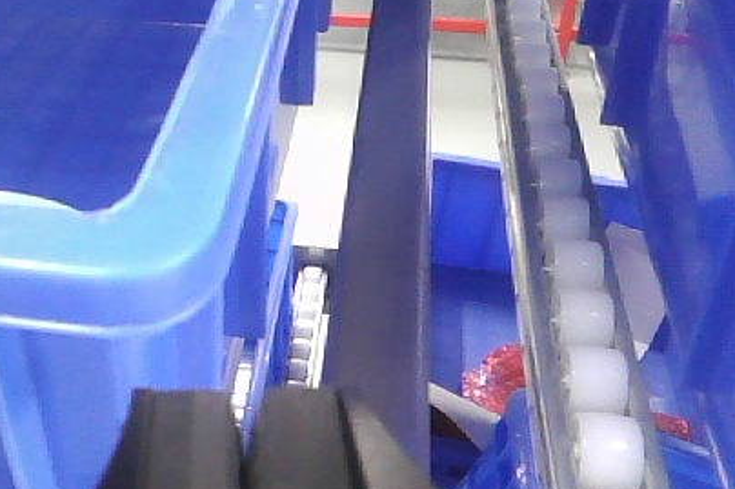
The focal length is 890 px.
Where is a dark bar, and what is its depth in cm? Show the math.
Location: (395, 220)
Edge pixels: (343, 226), (430, 226)
Size in the image = 430 - 343 = 87 px
Real size ≈ 3.7 cm
Distance from the camera = focal length * real size / size in the image = 890 * 3.7 / 87 = 37.9 cm
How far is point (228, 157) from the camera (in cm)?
17.1
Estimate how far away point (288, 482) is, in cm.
9.2
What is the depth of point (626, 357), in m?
0.367
